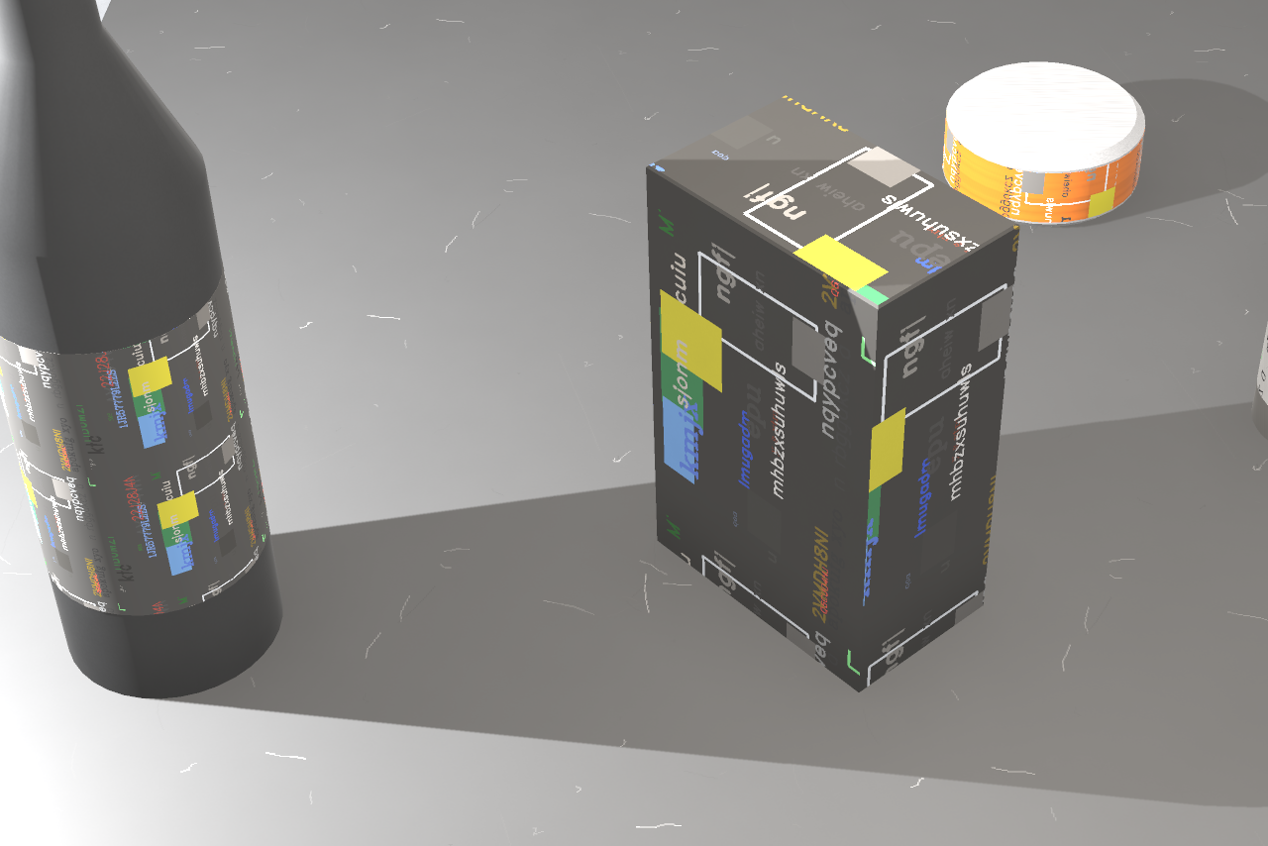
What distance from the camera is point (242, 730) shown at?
77.3 cm

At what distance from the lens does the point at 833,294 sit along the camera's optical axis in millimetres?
686

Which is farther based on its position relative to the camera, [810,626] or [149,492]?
[810,626]

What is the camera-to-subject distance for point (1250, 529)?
83.4 centimetres

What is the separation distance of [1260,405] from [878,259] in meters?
0.247

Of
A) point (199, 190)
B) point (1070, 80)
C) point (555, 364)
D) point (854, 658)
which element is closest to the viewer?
point (199, 190)

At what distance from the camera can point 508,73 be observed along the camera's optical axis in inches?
42.93

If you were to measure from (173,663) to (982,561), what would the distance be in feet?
0.911

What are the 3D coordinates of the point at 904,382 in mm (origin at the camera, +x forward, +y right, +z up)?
(702, 83, 12)

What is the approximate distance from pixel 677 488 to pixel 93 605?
20.4 cm

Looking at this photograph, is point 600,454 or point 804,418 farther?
point 600,454

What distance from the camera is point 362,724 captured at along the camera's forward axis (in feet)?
2.537

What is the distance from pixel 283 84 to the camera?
1.089 meters

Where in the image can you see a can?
[1043, 143]

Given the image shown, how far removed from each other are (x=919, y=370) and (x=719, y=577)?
0.470ft

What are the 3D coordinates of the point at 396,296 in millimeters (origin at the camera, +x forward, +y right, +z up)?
(957, -99, 53)

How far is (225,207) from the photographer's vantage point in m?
1.011

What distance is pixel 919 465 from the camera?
2.399 feet
